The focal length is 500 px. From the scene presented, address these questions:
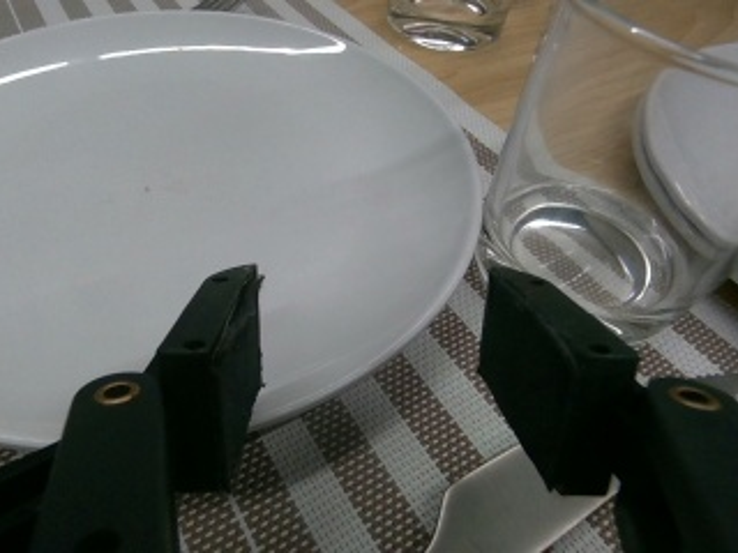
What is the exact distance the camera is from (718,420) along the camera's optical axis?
0.212 feet

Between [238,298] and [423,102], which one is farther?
[423,102]

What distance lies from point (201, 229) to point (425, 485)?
99mm

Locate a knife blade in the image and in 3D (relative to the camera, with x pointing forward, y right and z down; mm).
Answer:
(513, 508), at (117, 33, 53)

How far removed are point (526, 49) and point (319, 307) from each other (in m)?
0.213

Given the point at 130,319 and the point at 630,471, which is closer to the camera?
the point at 630,471

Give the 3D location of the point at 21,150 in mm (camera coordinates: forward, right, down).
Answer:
(165, -122, -44)

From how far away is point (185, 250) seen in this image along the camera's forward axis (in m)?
0.149

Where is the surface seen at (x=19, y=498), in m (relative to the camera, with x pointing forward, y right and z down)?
(0.055, -0.041, 0.026)

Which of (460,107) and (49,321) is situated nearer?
(49,321)

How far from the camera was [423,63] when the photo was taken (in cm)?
25.3

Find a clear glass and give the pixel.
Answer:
(630,173)

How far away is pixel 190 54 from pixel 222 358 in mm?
188

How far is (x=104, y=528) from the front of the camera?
0.140ft

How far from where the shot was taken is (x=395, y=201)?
17.2cm

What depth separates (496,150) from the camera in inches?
8.32

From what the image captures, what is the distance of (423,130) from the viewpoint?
0.189 metres

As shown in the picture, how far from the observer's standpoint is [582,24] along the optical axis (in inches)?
4.24

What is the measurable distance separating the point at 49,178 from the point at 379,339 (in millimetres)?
126
